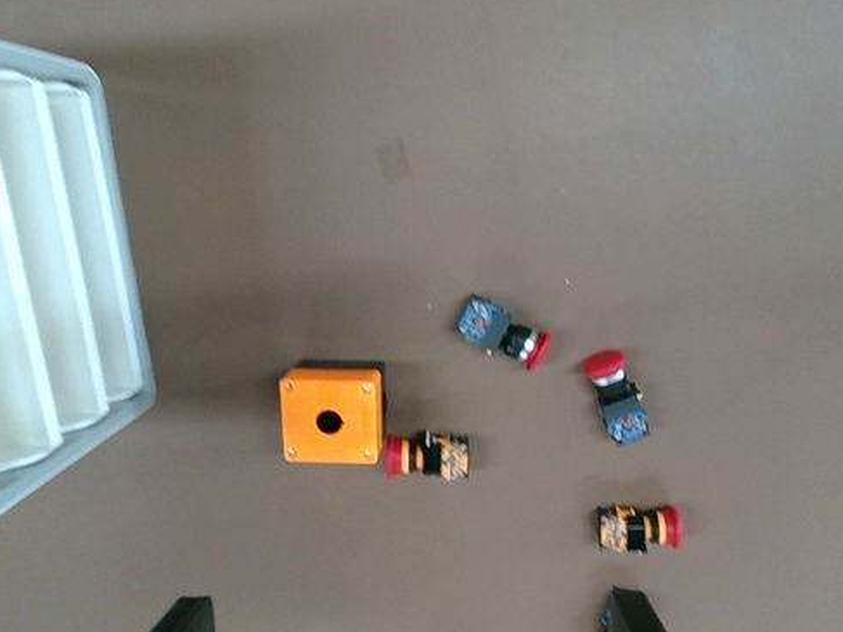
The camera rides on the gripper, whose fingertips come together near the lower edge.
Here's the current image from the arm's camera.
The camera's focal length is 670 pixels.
- In the image from the wrist camera, what shift lines the gripper up on the white ribbed tray @ (4,296)?
(A) right 289 millimetres, up 76 millimetres
(B) left 289 millimetres, up 76 millimetres
(C) left 289 millimetres, down 76 millimetres
(D) right 289 millimetres, down 76 millimetres
- (B) left 289 millimetres, up 76 millimetres
- Robot self-check: advance 600 millimetres in gripper direction; still short of the white ribbed tray @ (4,296)?
(A) Yes
(B) No
- (B) No
